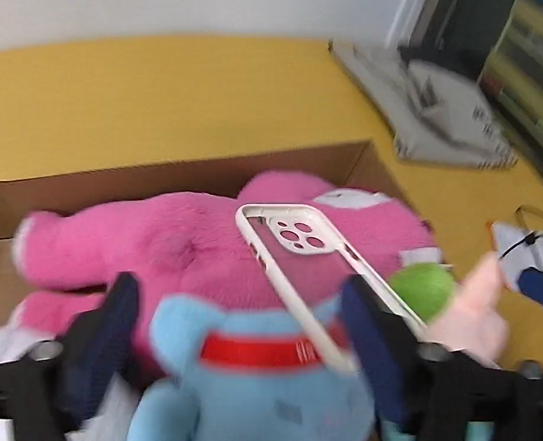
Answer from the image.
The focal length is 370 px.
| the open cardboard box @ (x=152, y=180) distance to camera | 30 centimetres |
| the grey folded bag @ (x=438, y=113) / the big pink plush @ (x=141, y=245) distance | 52 centimetres |
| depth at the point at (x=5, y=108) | 39 centimetres |
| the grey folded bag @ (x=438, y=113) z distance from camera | 55 centimetres |
